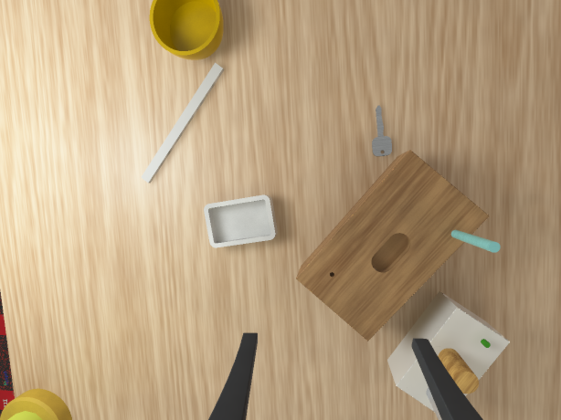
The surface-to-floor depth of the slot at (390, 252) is 0.4 inches.
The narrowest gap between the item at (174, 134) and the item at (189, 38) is 0.4 inches.
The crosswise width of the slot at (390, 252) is 0.8 inches.
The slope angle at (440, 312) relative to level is 90°.
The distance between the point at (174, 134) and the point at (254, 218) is 5.2 inches.
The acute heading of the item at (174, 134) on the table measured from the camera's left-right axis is 54°.
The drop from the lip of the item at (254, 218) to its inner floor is 0.4 inches.
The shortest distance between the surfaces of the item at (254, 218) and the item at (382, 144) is 4.8 inches.
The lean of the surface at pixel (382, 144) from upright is 90°.
